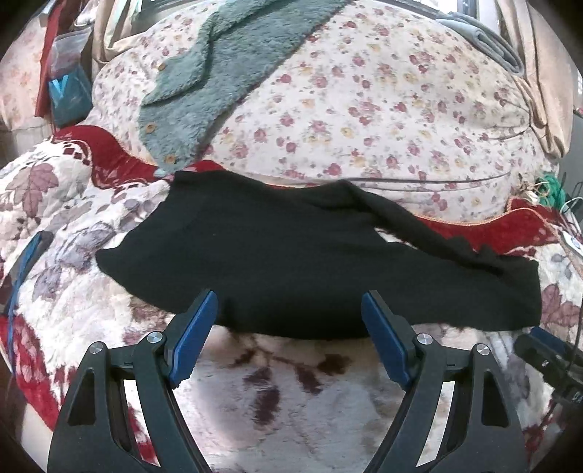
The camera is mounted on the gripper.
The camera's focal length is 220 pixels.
Prompt: From the camera, how far is the spot at pixel [380, 229]? Reply in plain English.
Response: It's 0.294 m away.

Prompt: Need depth of the spot at pixel [360, 209] from the camera. Reply in plain English.
Response: It's roughly 0.306 m from the lens.

Prompt: What's the 3D distance the spot at pixel [360, 209] to the spot at pixel [261, 258]? Reply in plain English.
Response: About 0.173 m apart.

Prompt: How far would I have to move to get from the spot at pixel [415, 186] to the spot at pixel [372, 103] in a straight line? Reply in plain English.
Response: Approximately 0.196 m.

Prompt: is the spot at pixel [415, 186] closer than 0.2 m to the camera
Write 1 for yes and 0 for no.
Response: 0

Prompt: The spot at pixel [460, 232] and the spot at pixel [301, 191]: distance? Reply in plain English.
Response: Somewhere around 0.349 m.

Prompt: Which is nearer to the camera, would you say: the spot at pixel [301, 191] or the spot at pixel [460, 232]? Reply in plain English.
Response: That's the spot at pixel [301, 191].

Prompt: I want to know how far the spot at pixel [261, 258] is from the camera. Reply in plain English.
Response: It's 0.204 m away.

